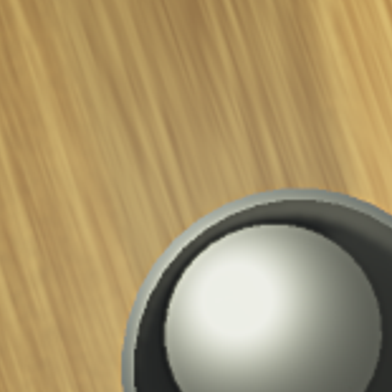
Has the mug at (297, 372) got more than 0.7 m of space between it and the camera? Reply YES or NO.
NO
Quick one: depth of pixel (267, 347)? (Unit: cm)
Estimated at 29.4 cm.
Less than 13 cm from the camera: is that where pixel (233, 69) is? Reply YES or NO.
NO
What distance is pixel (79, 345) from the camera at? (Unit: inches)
Looks like 11.9 in.
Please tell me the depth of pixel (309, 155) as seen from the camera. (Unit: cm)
About 30.5 cm.
